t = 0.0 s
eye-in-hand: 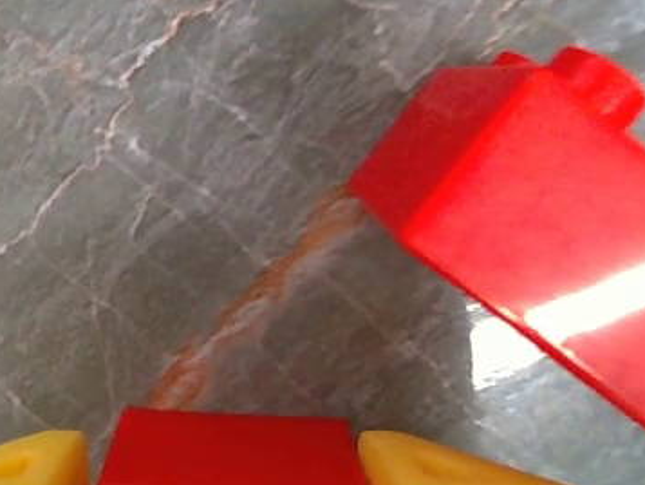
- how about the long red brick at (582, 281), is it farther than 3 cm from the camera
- yes
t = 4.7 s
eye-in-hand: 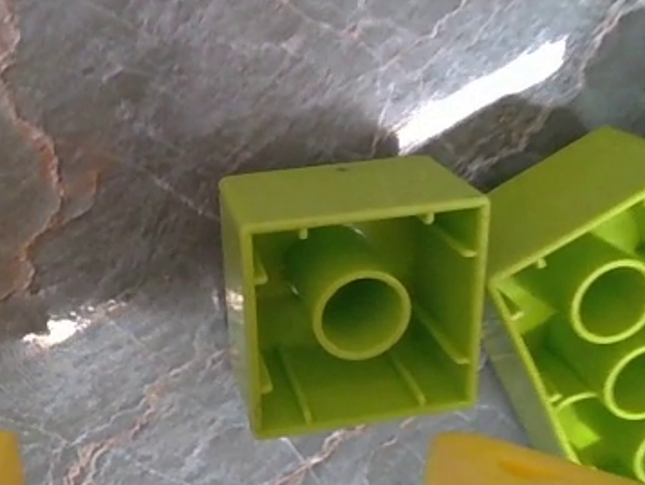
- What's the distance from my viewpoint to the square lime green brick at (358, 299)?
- The camera sees the square lime green brick at (358, 299) at a depth of 10.2 cm.
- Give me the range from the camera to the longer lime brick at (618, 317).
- The longer lime brick at (618, 317) has a depth from the camera of 10.9 cm.
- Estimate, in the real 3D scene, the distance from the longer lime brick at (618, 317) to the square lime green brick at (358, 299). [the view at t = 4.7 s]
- The real-world distance between the longer lime brick at (618, 317) and the square lime green brick at (358, 299) is approximately 3.8 cm.
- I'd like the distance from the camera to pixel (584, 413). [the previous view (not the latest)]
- The distance between the lens and pixel (584, 413) is 10.5 cm.
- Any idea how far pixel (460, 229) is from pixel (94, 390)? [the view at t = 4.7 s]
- A string stretched from pixel (460, 229) to pixel (94, 390) would measure 6.4 cm.
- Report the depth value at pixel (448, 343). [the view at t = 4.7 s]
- Looking through the camera, pixel (448, 343) is about 10.3 cm away.
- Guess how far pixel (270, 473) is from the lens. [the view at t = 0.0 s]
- Along the camera's viewing axis, pixel (270, 473) is 8.4 cm out.
